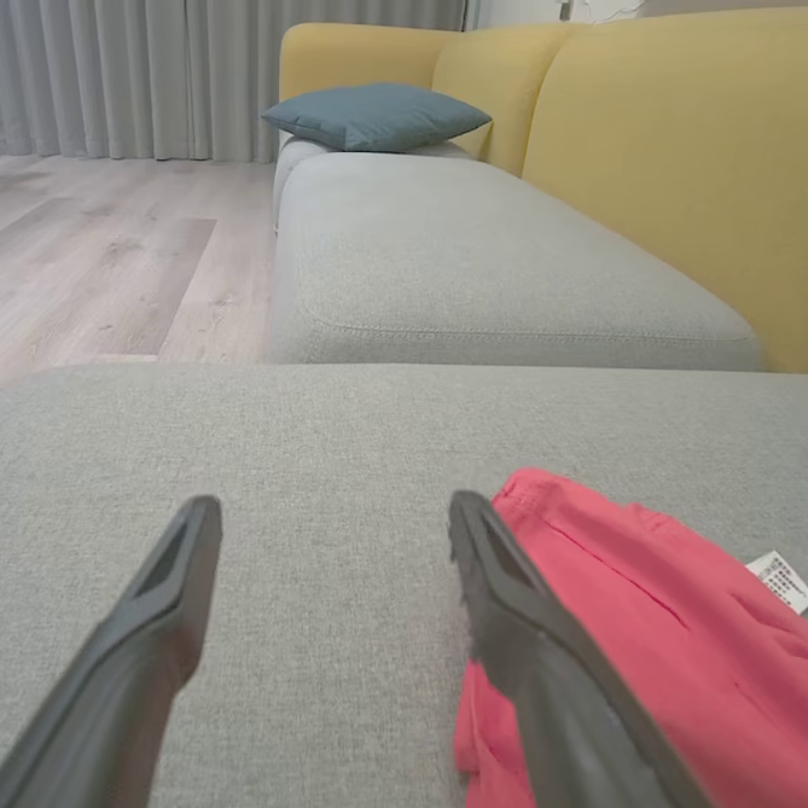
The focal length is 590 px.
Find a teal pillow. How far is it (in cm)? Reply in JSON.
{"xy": [383, 116], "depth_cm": 152.4}
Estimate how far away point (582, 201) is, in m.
1.176
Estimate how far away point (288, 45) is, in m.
2.458
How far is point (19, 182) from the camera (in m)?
2.672
